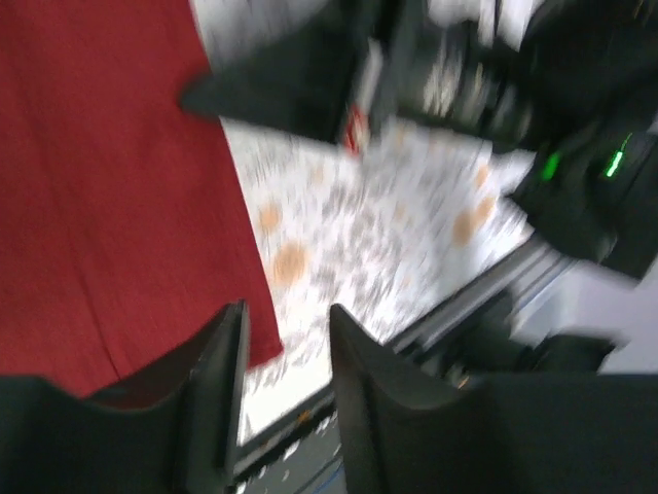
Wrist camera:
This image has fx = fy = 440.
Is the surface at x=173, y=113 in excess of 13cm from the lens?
Yes
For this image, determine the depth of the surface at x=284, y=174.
28.4cm
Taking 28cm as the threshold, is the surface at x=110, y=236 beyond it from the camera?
No
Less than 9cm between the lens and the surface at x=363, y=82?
No
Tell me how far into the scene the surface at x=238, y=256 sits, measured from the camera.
26.7cm
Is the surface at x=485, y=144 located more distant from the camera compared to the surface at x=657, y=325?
No
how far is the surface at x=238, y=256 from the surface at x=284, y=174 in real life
6.1cm
